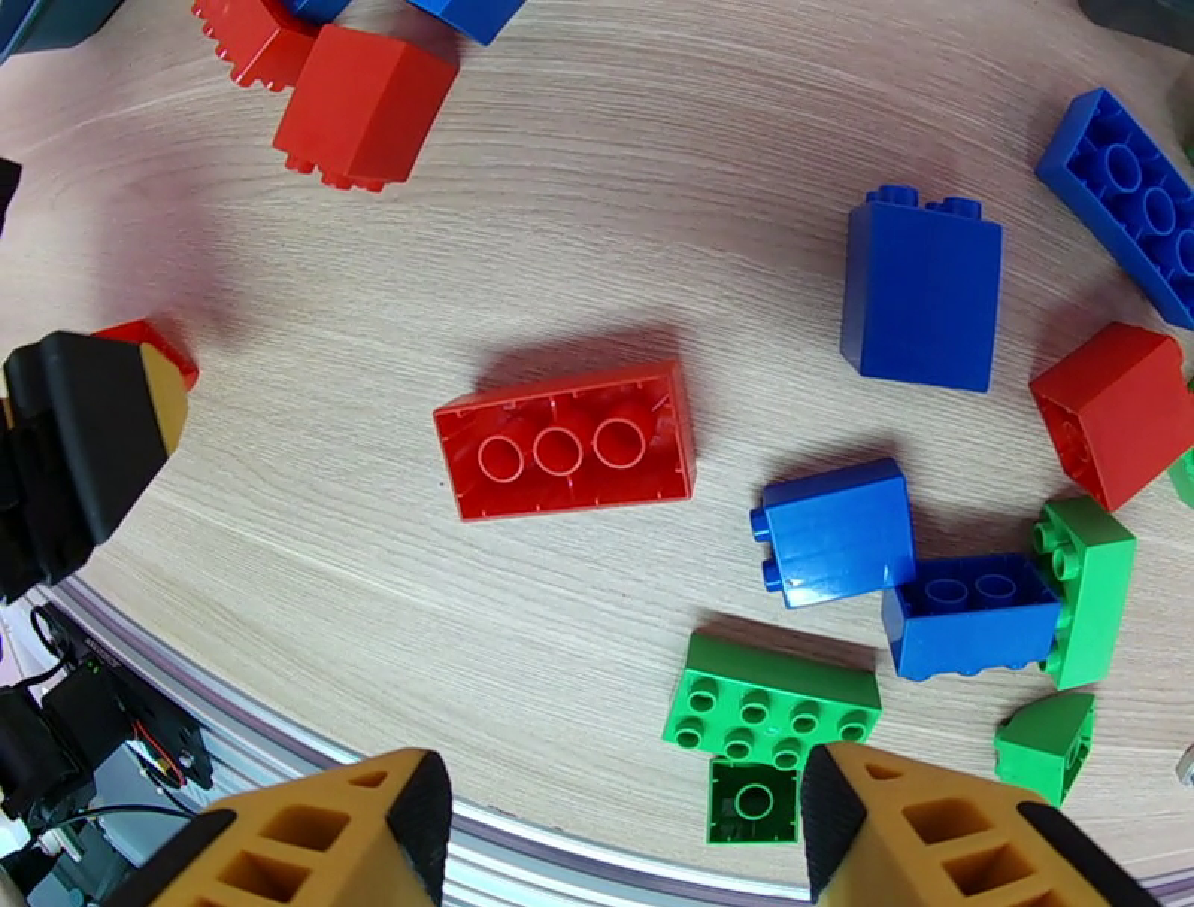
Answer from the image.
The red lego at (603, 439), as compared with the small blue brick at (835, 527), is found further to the left in the image.
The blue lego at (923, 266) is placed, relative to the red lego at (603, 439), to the right in this shot.
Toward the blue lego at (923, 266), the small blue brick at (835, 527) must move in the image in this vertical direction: up.
